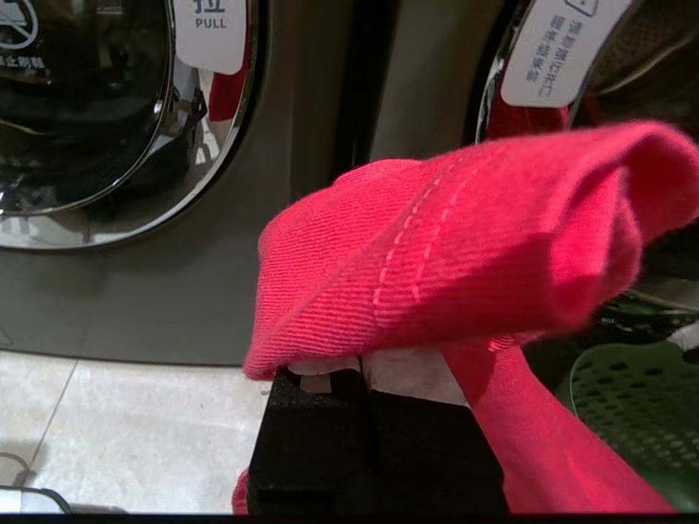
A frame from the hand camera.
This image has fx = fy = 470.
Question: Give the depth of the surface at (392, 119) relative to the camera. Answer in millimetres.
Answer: About 405 mm

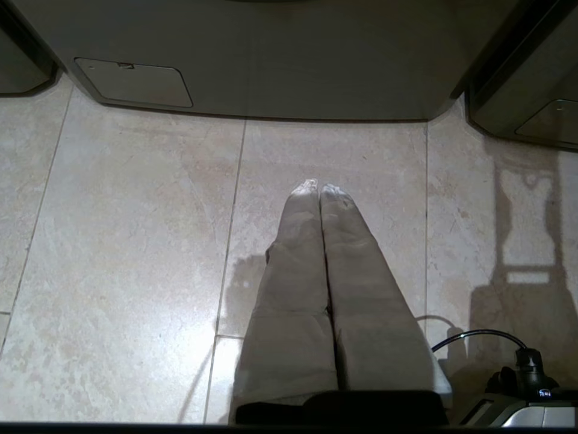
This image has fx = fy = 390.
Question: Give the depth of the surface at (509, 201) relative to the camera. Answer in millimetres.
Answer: About 697 mm

